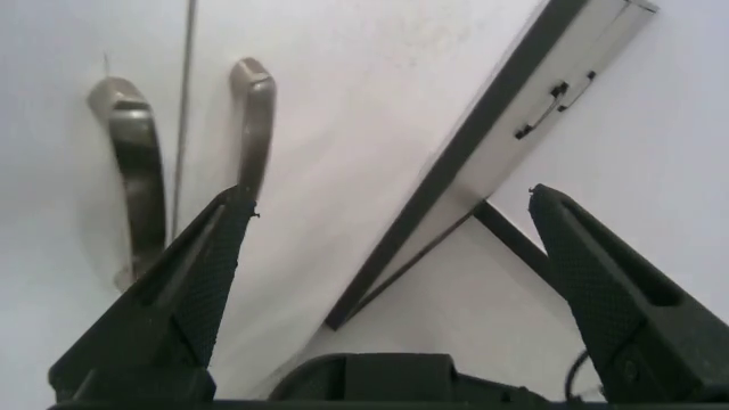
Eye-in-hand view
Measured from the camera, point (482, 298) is 1141 mm away.
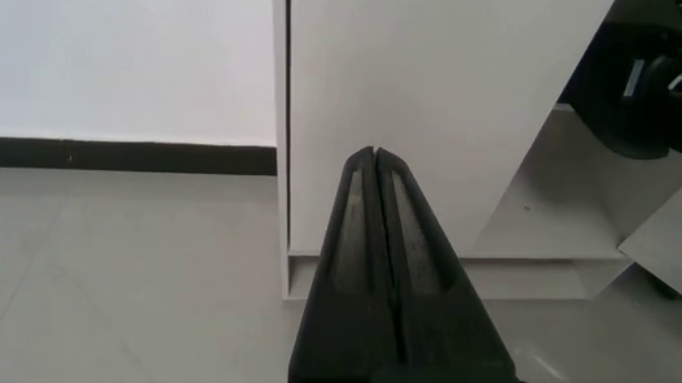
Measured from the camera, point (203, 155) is 679 mm away.
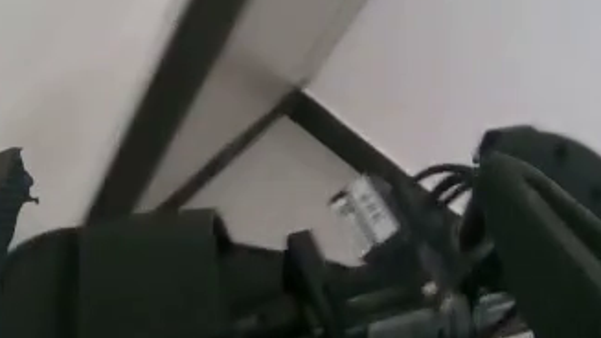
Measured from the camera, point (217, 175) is 1219 mm away.
